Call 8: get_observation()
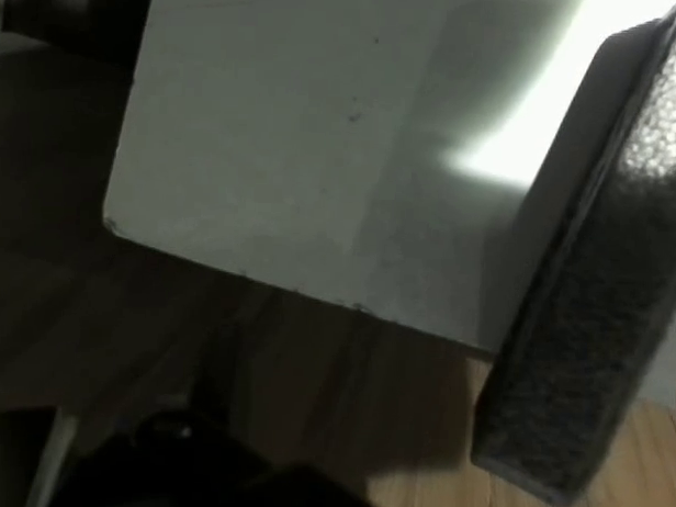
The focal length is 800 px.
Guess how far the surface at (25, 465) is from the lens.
10.2 centimetres.
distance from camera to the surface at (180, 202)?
25.0 centimetres.
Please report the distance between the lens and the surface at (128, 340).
52.0 centimetres.
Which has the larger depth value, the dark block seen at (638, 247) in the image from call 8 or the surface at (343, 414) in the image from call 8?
The surface at (343, 414) in the image from call 8.
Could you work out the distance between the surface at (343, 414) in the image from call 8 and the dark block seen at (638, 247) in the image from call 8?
33.7 centimetres.
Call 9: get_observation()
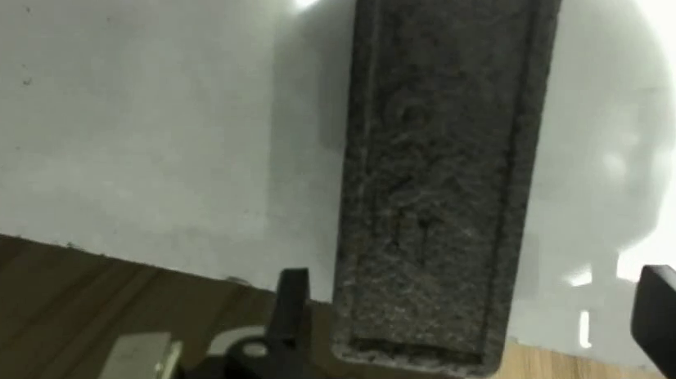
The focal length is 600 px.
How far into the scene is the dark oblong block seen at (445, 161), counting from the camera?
15.9 centimetres.
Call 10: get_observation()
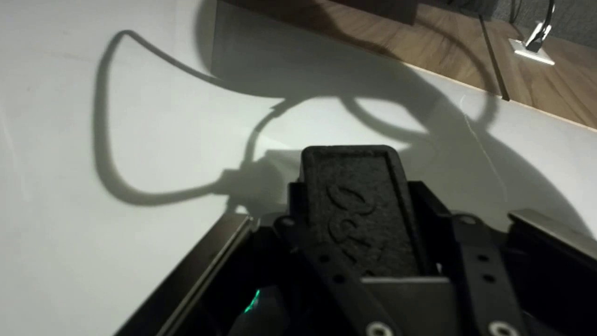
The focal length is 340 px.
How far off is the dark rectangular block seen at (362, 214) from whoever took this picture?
14.5 centimetres.
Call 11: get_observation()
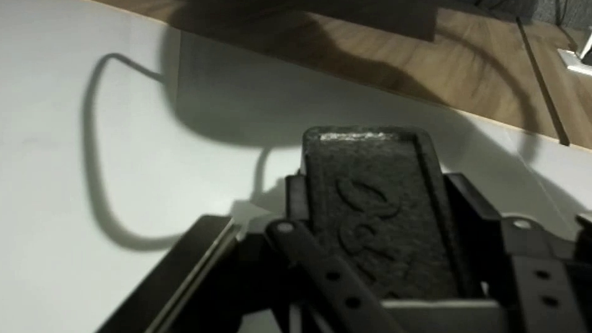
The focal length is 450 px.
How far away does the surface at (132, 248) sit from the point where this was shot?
24.0 centimetres.
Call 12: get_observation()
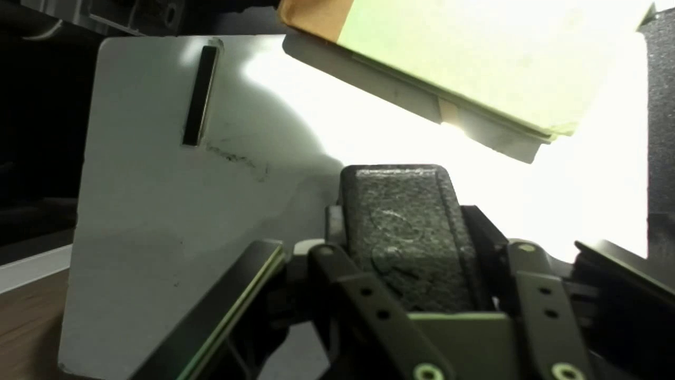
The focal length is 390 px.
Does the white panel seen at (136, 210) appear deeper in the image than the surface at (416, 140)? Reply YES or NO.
YES.
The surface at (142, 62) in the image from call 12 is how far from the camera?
23.6 centimetres.
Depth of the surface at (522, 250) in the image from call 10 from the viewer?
11.5 centimetres.
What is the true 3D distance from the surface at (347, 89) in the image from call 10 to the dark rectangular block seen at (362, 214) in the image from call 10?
26.8 centimetres.
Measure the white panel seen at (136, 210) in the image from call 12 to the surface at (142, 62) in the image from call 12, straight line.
9.1 centimetres.
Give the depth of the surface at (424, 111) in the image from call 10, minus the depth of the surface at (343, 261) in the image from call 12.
27.6 centimetres.
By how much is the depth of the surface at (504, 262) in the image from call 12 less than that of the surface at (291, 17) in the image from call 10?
46.3 centimetres.
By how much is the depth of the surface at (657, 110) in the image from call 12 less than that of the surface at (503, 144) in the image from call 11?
27.2 centimetres.
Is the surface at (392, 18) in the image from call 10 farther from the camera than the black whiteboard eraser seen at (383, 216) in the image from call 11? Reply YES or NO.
YES.
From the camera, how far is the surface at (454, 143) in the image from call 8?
23.7 centimetres.
